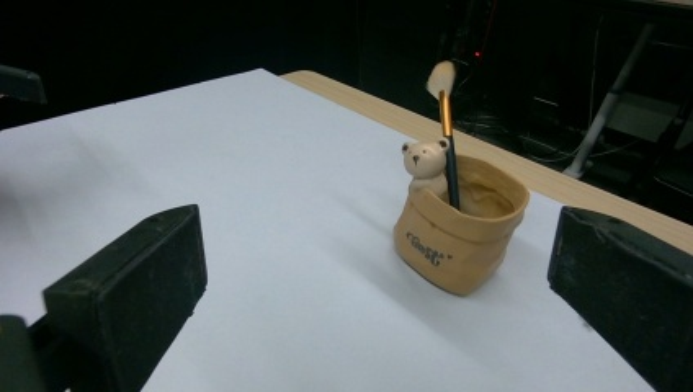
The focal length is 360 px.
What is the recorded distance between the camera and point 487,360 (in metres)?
0.22

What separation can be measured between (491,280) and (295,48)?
152.2 centimetres

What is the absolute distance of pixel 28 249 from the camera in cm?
28.4

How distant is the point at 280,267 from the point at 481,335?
0.15m

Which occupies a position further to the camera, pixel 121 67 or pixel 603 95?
pixel 603 95

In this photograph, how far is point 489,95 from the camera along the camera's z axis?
1871mm

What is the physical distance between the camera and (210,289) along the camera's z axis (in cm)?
25.9

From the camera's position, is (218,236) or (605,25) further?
(605,25)

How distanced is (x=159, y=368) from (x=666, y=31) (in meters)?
1.56

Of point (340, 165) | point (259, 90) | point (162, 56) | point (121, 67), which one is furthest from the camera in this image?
point (162, 56)

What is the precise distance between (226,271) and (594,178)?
1.69 m

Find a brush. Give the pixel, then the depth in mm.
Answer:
(447, 123), 250 mm

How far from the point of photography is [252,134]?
44.1 cm

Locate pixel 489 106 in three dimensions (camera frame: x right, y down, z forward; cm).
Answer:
(76.9, -47.5, 190.0)

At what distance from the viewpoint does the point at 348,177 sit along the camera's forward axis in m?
0.38

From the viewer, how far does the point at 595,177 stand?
1.51m

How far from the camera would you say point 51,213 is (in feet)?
1.04

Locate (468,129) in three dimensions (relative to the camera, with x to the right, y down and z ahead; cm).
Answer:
(62.2, -33.4, 180.5)
